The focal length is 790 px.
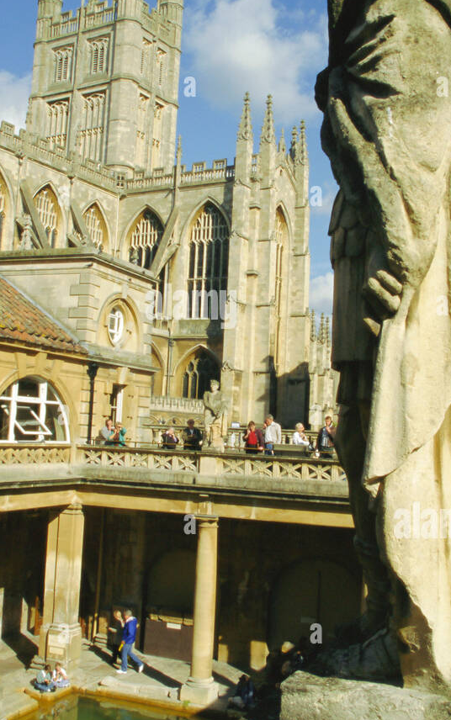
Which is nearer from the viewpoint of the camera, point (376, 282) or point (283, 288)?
point (376, 282)

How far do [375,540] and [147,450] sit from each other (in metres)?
15.5

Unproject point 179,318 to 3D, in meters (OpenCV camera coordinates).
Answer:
(-2.86, -2.60, 48.94)

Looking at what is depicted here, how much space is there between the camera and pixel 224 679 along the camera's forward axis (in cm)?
1924

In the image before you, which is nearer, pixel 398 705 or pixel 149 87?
pixel 398 705

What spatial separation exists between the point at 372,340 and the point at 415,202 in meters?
0.55

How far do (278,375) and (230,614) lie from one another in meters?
29.2

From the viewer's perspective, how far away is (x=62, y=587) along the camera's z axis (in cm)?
1926

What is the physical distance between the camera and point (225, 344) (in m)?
46.0

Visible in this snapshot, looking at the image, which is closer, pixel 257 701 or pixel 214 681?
pixel 257 701

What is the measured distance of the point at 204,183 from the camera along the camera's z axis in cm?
5088

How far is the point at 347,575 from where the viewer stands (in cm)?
2002

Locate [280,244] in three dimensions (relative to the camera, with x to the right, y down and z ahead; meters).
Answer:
(3.68, -7.76, 52.99)

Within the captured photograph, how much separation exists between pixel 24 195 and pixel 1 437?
25.1 metres

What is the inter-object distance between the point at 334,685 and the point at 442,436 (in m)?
1.02

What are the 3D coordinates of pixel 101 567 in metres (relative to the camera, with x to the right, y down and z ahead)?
(-3.53, 5.89, 22.41)

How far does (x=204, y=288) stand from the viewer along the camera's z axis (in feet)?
164

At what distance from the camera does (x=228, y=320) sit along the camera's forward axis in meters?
46.2

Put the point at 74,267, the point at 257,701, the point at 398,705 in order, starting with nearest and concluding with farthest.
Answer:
the point at 398,705 < the point at 257,701 < the point at 74,267

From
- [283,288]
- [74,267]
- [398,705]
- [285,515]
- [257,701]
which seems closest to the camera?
[398,705]

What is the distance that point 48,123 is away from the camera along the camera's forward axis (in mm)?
65363

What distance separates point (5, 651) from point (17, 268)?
10007 millimetres

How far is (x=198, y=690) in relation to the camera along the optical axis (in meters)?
17.8
